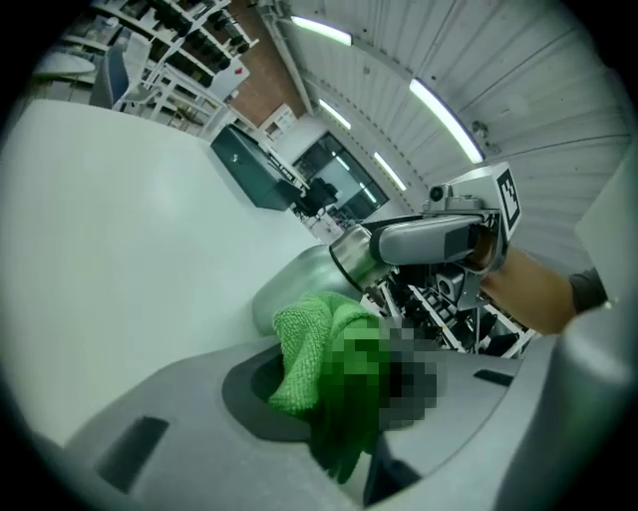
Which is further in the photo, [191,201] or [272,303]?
[191,201]

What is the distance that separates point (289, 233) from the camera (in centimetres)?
35.8

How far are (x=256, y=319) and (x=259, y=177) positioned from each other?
28.0cm

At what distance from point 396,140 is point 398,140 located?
0.195ft

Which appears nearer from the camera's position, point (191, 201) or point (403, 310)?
point (191, 201)

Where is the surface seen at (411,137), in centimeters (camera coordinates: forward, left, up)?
(223.3, -166.1, 229.5)

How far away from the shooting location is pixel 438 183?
2.575 metres

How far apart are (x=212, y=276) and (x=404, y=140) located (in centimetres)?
381.7

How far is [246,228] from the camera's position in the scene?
0.226m

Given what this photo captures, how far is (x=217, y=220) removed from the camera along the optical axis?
0.590ft

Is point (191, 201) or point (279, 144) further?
point (279, 144)

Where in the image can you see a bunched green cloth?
(316, 347)

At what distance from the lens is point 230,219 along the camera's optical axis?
20.5 cm

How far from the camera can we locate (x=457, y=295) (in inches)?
4.69

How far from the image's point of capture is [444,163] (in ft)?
6.580

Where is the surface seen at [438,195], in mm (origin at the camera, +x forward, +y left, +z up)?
(137, -125, 67)

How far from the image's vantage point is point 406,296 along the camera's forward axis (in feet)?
5.707

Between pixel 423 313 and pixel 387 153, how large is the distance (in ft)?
11.917
